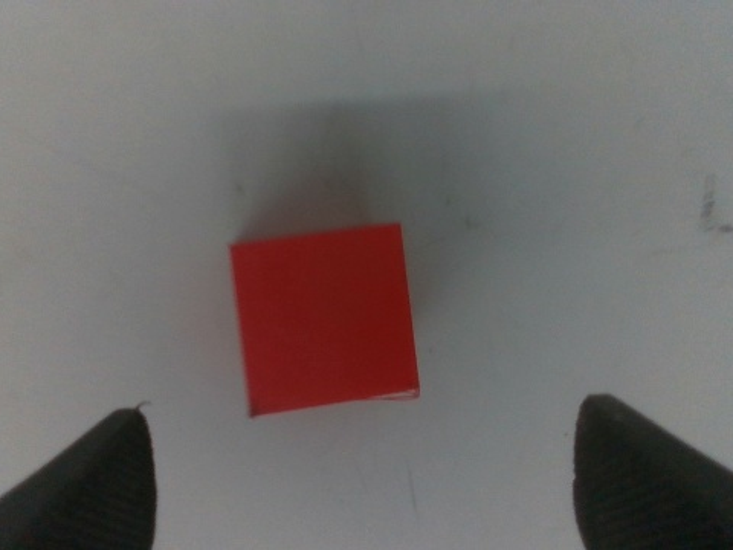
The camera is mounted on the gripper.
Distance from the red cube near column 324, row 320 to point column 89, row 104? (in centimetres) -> The straight-line distance between point column 89, row 104 and the red cube near column 324, row 320 is 11.1 cm.
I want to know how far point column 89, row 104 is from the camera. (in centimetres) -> The depth of point column 89, row 104 is 22.7 cm.
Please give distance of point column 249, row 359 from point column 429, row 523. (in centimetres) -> The estimated distance from point column 429, row 523 to point column 249, row 359 is 10.6 cm.
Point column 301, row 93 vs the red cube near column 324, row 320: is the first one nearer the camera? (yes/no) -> No
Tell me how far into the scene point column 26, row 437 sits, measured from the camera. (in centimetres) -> Relative to the camera, point column 26, row 437 sits at a depth of 23.2 cm.
